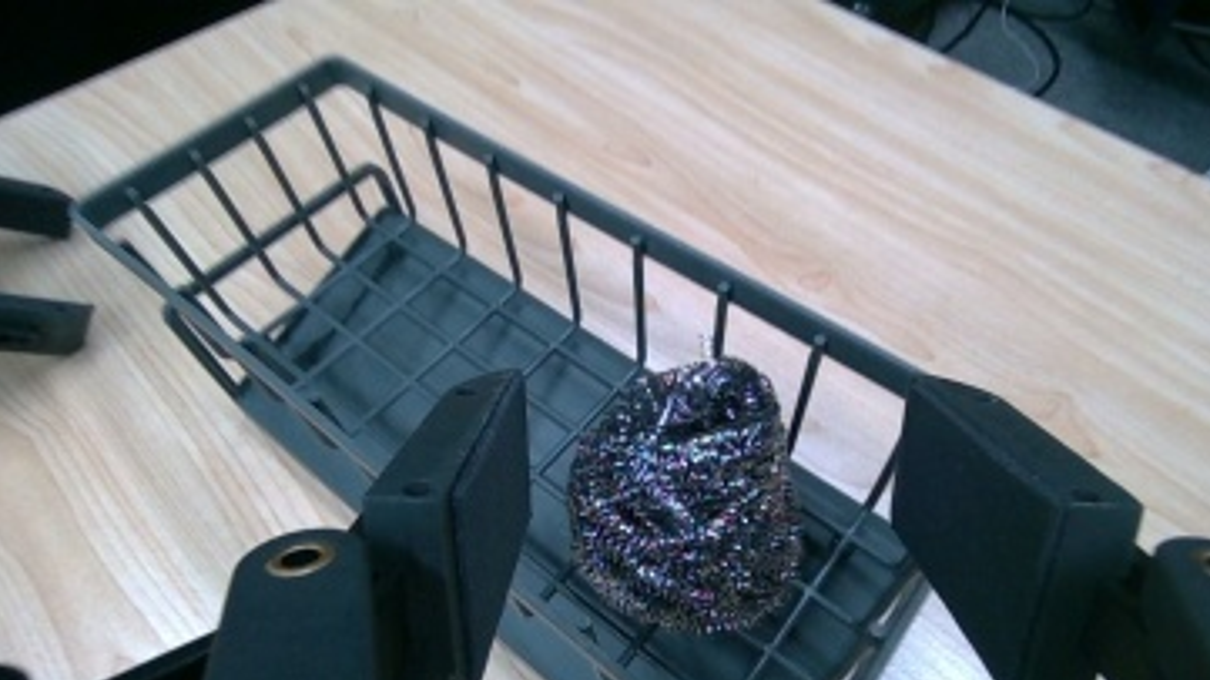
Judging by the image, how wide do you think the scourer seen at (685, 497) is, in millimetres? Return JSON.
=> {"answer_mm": 48}
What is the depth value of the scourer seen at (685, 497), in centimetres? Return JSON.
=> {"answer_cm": 15.0}
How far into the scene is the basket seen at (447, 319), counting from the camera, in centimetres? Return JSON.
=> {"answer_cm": 26.1}
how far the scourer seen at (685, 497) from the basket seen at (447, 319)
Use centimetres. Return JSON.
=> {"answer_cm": 14.5}
